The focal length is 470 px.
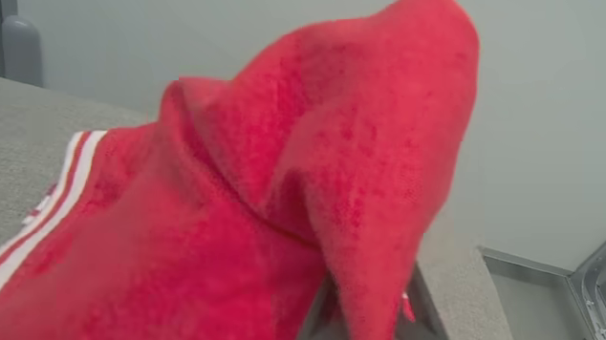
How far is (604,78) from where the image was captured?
619mm

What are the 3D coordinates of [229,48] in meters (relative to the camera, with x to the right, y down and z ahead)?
(-0.091, -0.153, 0.626)

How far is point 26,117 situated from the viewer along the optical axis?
0.326 metres

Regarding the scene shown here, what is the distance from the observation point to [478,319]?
30.8cm

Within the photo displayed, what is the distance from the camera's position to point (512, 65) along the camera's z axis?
0.618m

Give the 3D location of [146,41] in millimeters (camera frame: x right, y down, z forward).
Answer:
(-193, -158, 628)

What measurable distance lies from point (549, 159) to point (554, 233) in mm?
177

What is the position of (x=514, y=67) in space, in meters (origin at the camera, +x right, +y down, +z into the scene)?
(0.284, -0.140, 0.619)

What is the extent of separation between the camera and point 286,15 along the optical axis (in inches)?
23.54

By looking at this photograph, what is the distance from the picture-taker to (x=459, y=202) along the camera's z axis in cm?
76.5

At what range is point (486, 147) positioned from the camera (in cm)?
69.7

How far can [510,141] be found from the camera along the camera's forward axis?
2.257 ft

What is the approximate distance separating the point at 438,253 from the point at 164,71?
0.452 meters

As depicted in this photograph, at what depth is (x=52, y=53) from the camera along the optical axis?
64.2cm
